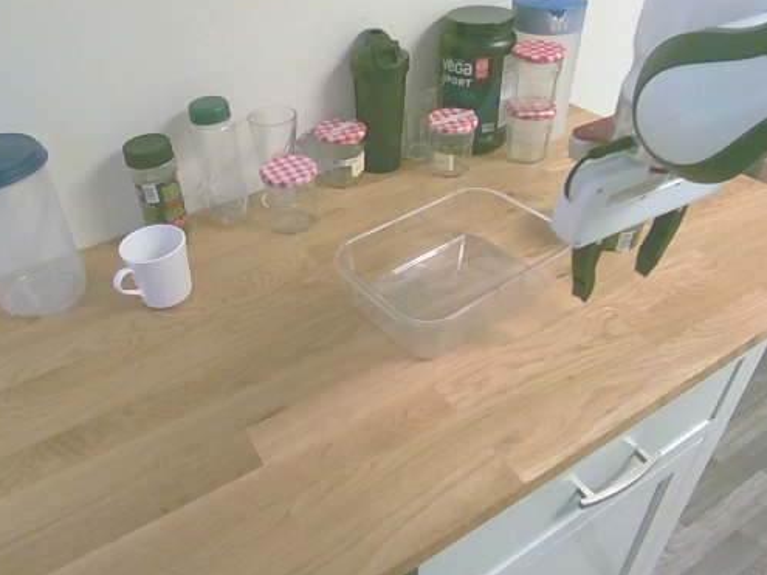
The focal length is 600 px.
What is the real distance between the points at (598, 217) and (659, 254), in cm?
14.9
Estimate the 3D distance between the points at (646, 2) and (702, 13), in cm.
4.8
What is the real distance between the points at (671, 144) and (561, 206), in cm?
15.6
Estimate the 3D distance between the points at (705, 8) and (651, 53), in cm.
4.8
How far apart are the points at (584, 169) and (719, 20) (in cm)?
14.2
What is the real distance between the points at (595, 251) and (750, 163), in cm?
22.2
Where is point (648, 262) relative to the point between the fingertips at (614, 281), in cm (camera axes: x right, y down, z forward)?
3.7, -2.0, 0.0
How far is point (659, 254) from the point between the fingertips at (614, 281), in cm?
5.2
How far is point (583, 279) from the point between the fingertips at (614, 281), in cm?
5.8
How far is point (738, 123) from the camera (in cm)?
36.0
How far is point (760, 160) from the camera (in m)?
0.369
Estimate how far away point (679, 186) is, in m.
0.573
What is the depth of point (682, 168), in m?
0.407
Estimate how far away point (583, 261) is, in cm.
60.8
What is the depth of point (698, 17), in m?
0.444
